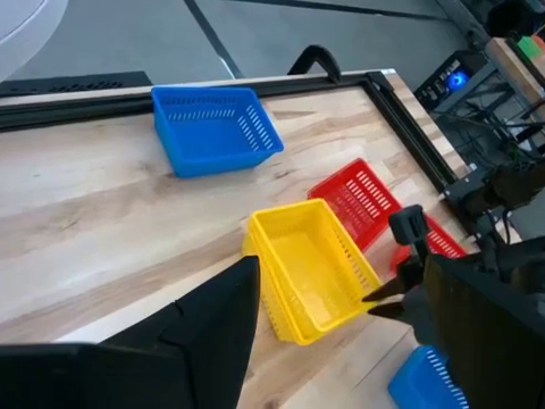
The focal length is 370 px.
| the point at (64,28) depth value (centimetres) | 162 |
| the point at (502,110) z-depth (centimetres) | 294 |
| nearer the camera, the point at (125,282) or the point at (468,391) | point at (468,391) |
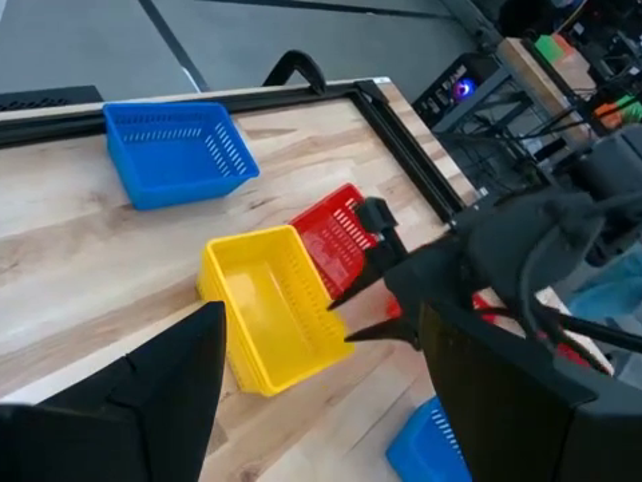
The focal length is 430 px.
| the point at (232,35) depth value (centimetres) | 233 |
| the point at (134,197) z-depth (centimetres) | 44 |
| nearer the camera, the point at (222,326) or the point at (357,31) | point at (222,326) |
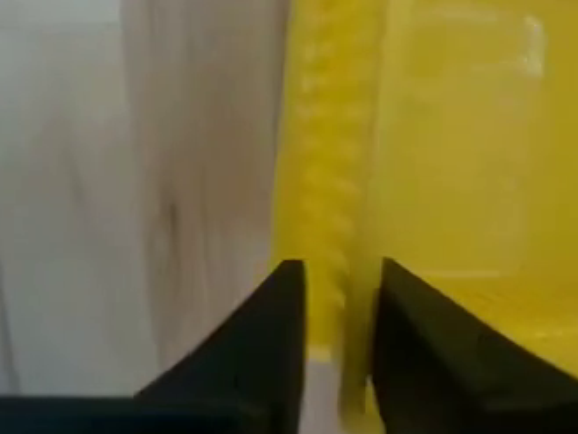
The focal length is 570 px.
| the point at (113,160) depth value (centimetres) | 18 |
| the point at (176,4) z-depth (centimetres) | 17 |
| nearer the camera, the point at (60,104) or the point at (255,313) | point at (255,313) |
